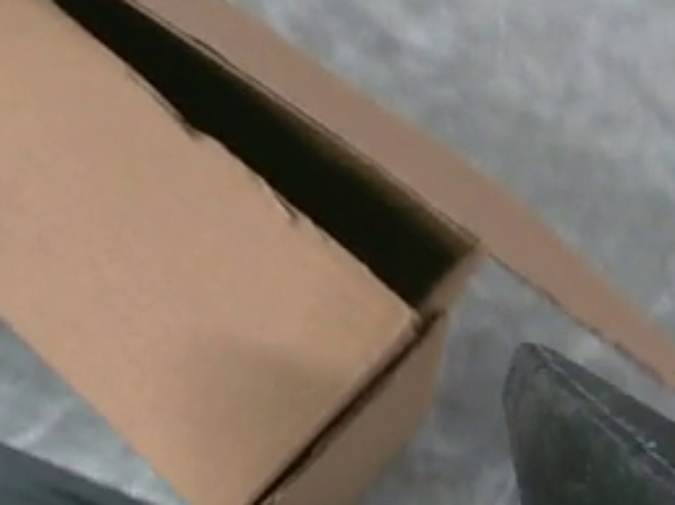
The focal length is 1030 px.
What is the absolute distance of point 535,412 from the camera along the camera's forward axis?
13.6 centimetres

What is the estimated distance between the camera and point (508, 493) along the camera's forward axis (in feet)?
1.245

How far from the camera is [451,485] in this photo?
382mm

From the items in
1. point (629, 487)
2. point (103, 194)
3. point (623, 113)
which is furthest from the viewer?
point (623, 113)

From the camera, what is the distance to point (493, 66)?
411 millimetres

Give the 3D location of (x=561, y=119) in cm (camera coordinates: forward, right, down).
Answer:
(40.4, 8.5, -5.2)

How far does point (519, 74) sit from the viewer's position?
0.410 metres

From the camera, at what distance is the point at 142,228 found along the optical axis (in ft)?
0.693

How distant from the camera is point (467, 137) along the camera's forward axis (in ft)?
1.335

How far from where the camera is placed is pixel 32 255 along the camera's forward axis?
0.213 m

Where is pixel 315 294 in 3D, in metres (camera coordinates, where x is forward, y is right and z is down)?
(0.203, -0.005, 0.008)

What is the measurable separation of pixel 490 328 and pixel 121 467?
0.152 m

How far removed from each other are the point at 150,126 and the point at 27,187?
0.097ft

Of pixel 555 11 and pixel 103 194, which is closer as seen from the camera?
pixel 103 194

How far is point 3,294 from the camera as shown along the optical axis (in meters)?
0.212

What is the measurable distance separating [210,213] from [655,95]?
0.247 meters

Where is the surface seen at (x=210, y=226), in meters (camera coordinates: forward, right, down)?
(0.209, -0.026, -0.005)

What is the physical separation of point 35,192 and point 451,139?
0.222 m

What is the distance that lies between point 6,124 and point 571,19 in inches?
10.20

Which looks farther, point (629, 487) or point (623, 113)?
point (623, 113)

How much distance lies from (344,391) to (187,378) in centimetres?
3.1

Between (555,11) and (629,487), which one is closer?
(629,487)

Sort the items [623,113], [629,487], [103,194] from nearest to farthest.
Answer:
[629,487] → [103,194] → [623,113]
